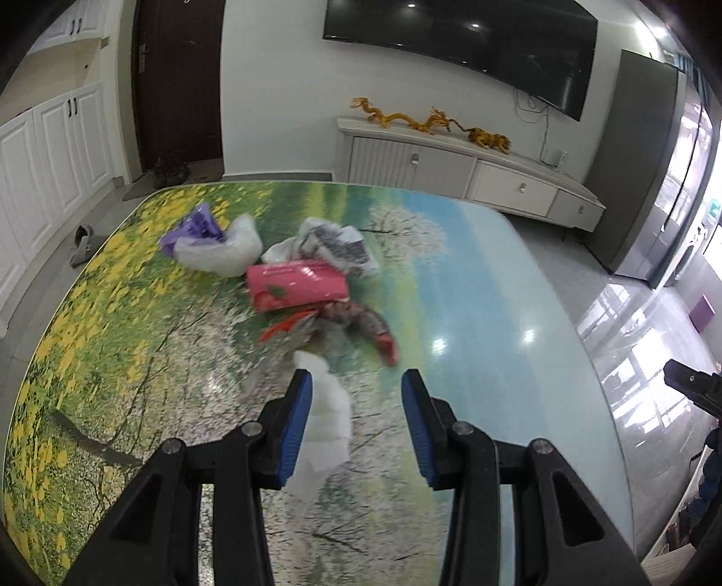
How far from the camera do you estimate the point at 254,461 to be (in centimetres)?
6.5

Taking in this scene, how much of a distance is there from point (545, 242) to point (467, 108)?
0.925 metres

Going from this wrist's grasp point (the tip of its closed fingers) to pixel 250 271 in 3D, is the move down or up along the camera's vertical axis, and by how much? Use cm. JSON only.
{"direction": "up", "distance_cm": 5.9}

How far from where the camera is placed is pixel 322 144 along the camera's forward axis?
48.56 inches

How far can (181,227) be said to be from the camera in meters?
0.218

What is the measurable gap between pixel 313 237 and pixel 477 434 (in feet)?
0.537

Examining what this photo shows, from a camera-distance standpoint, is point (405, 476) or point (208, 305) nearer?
point (405, 476)

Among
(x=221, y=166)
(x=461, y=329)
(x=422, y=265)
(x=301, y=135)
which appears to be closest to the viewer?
(x=461, y=329)

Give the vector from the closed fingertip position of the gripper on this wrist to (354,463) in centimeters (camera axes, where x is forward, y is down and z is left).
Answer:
(0.9, 5.6, 0.2)

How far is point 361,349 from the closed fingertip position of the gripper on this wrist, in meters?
0.065

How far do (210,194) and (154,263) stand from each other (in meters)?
0.155

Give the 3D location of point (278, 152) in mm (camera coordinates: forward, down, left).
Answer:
(1236, -785, 406)

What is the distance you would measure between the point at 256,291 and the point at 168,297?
0.097 m

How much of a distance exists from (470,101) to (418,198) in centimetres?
124.2

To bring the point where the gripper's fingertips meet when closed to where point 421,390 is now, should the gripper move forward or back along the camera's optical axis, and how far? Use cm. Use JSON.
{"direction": "back", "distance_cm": 3.2}

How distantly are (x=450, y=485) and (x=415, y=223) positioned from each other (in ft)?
1.004

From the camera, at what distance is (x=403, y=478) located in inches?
5.31

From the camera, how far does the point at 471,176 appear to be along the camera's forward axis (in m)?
1.142

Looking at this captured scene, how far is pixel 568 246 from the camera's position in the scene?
1.454 meters

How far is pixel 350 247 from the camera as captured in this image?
7.64 inches

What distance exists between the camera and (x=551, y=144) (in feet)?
4.026

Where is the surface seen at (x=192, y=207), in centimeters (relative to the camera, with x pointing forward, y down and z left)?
(31.0, -13.0, 22.2)

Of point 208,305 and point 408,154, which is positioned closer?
point 208,305

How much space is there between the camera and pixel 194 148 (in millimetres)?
1577

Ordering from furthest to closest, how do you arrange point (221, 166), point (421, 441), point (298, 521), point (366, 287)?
point (221, 166) → point (366, 287) → point (298, 521) → point (421, 441)

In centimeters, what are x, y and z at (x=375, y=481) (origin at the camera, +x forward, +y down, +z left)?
(13.3, 10.0, -1.0)

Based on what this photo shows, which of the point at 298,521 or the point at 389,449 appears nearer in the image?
the point at 298,521
